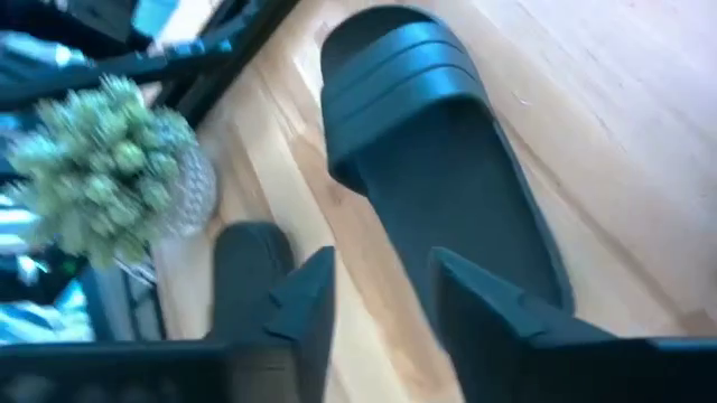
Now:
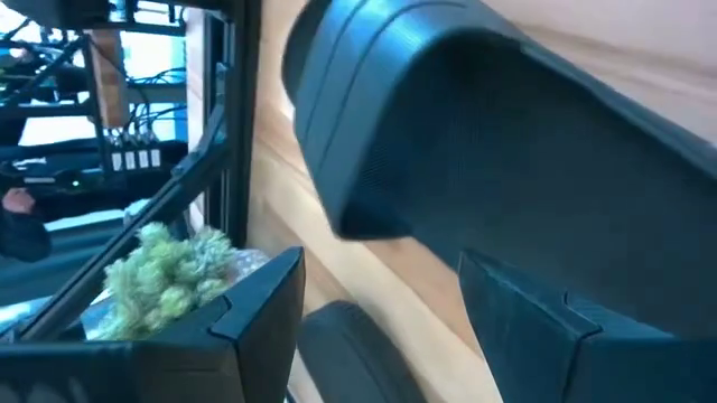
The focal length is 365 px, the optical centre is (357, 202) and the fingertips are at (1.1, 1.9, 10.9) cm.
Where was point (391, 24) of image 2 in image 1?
[436, 68]
